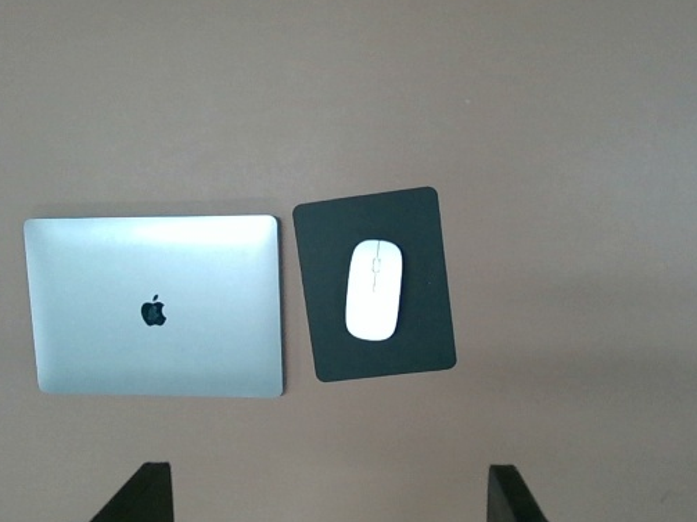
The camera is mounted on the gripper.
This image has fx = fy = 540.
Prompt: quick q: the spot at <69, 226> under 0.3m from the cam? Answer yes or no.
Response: No.

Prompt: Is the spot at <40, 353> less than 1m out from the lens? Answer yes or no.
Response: Yes.

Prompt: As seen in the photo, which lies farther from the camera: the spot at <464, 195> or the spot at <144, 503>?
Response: The spot at <464, 195>.

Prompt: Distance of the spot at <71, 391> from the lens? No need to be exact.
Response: 0.65m.

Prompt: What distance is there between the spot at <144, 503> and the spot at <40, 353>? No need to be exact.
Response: 0.61m.

